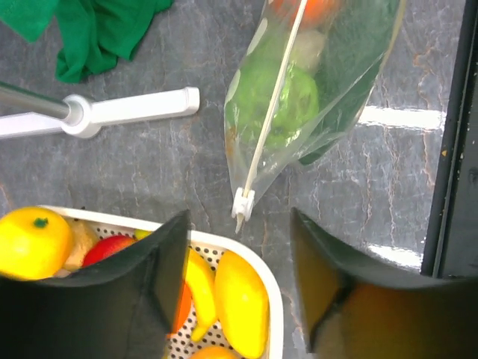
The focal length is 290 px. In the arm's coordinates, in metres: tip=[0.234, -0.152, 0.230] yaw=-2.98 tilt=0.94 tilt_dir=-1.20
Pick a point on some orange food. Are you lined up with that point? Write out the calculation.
Orange food: pixel (187, 304)
Spot straight below the gripper: (291, 201)
Gap right in the picture ≈ -0.114 m
Gap up in the picture ≈ -0.118 m
Picture right, in the arm's axes = (cos(yaw), sin(yaw)) = (cos(-2.98), sin(-2.98)) = (-0.987, -0.161)
Picture up, in the arm's axes = (-sin(yaw), cos(yaw)) = (0.161, -0.987)
Move = gap right × picture right + gap up × picture up = -0.114 × (-0.987, -0.161) + (-0.118) × (0.161, -0.987) = (0.094, 0.135) m
New position = tip + move = (0.234, -0.152) + (0.094, 0.135) = (0.328, -0.017) m
Distance to move = √(0.094² + 0.135²) = 0.165 m
Lined up (within 0.02 m)? 0.165 ≥ 0.02, so no
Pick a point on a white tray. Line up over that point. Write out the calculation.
White tray: pixel (221, 244)
Spot straight below the gripper: (291, 201)
Gap right in the picture ≈ -0.058 m
Gap up in the picture ≈ -0.040 m
Picture right, in the arm's axes = (cos(yaw), sin(yaw)) = (cos(-2.98), sin(-2.98)) = (-0.987, -0.161)
Picture up, in the arm's axes = (-sin(yaw), cos(yaw)) = (0.161, -0.987)
Move = gap right × picture right + gap up × picture up = -0.058 × (-0.987, -0.161) + (-0.040) × (0.161, -0.987) = (0.051, 0.049) m
New position = tip + move = (0.234, -0.152) + (0.051, 0.049) = (0.285, -0.103) m
Distance to move = √(0.051² + 0.049²) = 0.071 m
Lined up to begin with (within 0.02 m)? 0.071 ≥ 0.02, so no
